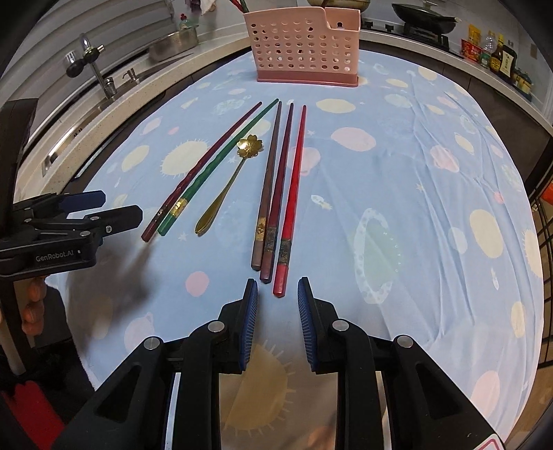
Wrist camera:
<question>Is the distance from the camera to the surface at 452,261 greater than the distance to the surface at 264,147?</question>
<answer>no</answer>
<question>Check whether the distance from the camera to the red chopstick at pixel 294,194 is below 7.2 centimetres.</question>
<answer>no</answer>
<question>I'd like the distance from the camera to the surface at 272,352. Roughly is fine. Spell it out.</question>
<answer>twelve centimetres</answer>
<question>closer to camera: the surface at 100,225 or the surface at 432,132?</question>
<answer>the surface at 100,225</answer>
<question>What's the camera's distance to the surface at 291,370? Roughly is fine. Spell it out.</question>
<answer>eleven centimetres</answer>
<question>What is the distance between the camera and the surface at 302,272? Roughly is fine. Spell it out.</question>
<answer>fourteen centimetres</answer>
